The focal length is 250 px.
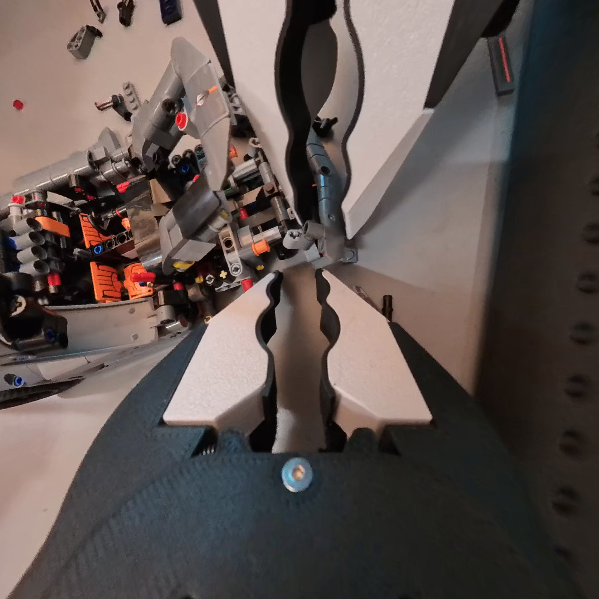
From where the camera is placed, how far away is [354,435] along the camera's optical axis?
59 mm

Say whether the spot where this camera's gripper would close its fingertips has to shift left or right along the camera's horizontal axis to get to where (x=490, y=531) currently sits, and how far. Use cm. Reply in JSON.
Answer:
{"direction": "right", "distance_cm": 3.2}

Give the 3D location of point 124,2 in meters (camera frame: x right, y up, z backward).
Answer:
(-0.151, 0.255, -0.216)

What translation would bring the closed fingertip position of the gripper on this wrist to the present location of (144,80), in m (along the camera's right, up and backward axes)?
(-0.128, 0.166, -0.056)

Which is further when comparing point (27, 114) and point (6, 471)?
point (27, 114)

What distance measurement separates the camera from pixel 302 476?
51 millimetres

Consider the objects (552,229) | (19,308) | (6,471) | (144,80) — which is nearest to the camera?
(19,308)

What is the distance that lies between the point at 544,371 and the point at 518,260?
0.050 m

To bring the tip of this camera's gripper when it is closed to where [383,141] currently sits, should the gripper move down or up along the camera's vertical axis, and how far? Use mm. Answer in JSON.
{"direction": "up", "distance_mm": 37}

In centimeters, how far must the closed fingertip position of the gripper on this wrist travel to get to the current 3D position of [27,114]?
30.7

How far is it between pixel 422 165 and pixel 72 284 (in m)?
0.217

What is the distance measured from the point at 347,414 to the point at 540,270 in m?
0.114

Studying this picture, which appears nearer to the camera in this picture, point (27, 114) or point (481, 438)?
point (481, 438)

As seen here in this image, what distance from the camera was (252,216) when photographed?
146mm

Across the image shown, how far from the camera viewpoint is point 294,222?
140 millimetres

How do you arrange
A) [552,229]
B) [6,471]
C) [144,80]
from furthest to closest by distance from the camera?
[144,80]
[6,471]
[552,229]

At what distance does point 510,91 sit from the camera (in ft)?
0.472

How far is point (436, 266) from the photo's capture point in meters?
0.140

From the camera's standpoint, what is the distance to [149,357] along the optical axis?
169 mm

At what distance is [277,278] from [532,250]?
0.120 meters

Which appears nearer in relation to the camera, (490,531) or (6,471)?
(490,531)

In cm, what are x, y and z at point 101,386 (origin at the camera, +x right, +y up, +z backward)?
(-13.7, -6.0, -17.4)

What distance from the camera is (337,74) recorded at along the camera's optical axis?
0.171 m

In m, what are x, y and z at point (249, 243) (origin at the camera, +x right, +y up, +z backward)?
(-0.026, 0.030, -0.134)

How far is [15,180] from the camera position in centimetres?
14.9

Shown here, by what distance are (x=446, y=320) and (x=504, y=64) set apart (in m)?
0.153

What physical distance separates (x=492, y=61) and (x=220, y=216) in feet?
0.618
